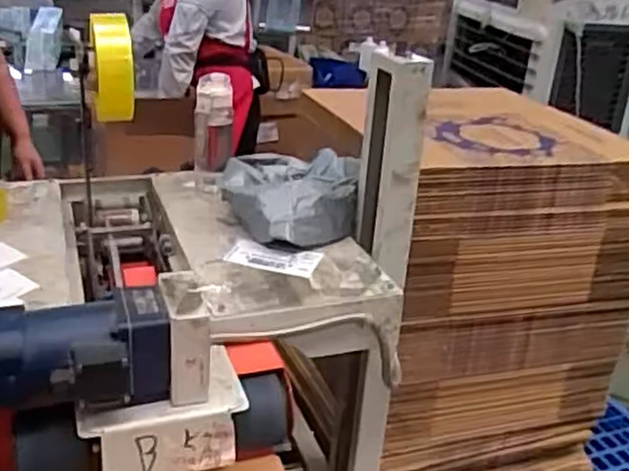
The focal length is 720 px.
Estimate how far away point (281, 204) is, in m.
1.12
